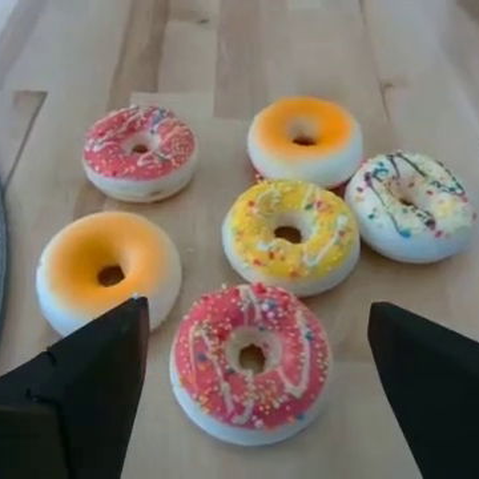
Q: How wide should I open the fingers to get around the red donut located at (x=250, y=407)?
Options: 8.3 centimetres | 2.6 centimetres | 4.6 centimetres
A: 4.6 centimetres
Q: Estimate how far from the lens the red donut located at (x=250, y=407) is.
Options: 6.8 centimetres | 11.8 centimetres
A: 11.8 centimetres
